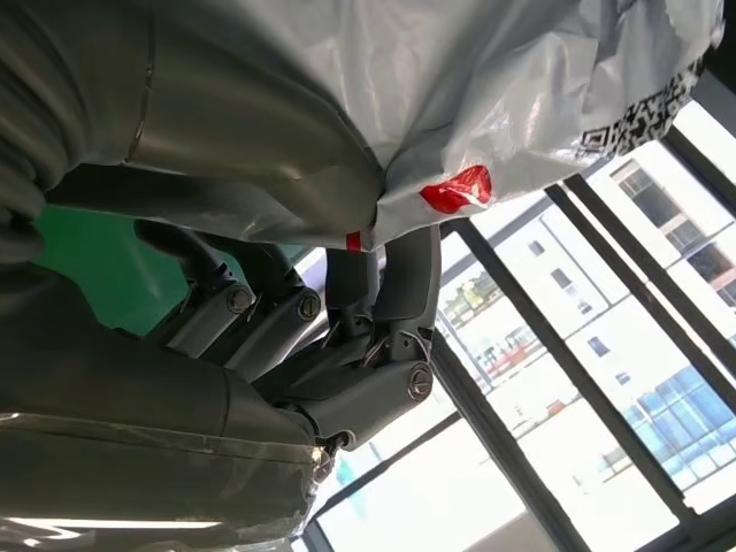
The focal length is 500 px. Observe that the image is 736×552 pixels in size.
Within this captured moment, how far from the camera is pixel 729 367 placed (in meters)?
2.642

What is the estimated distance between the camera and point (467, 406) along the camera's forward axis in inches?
114.11

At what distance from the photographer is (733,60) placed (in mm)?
329

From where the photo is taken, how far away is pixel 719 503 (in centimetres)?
243.0

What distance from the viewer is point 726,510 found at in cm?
240.4

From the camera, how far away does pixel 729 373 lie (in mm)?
2630
